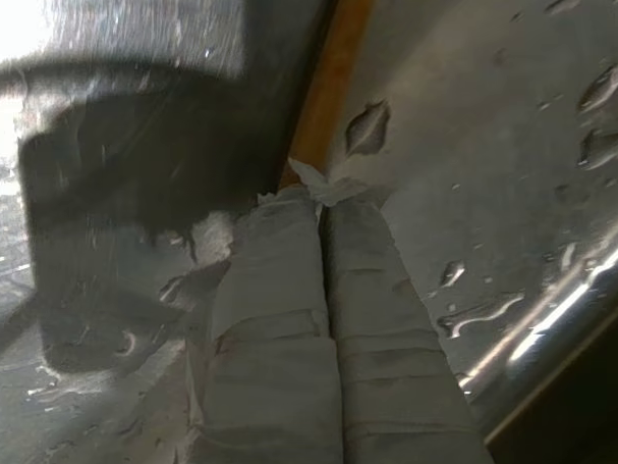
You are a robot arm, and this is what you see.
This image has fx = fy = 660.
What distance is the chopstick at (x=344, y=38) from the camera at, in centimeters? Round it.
13

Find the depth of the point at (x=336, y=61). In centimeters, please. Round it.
13

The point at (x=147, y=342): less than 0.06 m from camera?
nope

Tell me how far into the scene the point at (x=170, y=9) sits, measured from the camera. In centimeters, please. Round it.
12

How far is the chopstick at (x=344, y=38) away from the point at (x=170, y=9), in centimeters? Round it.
3

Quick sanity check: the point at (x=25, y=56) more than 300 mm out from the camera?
nope

